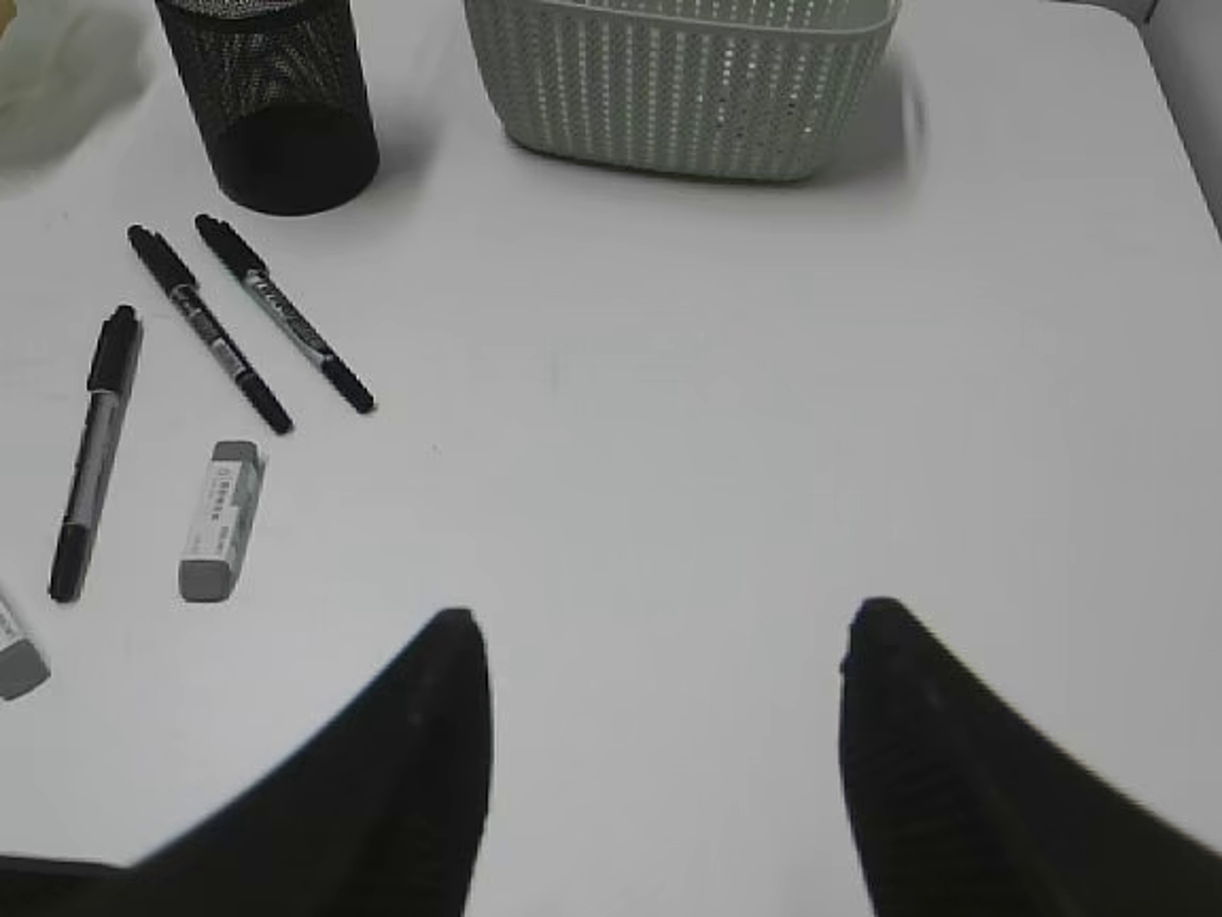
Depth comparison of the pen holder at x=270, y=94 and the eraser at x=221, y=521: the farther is the pen holder.
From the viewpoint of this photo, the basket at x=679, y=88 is 46cm away.
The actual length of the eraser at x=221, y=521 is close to 6cm.
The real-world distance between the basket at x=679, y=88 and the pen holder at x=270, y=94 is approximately 17cm.
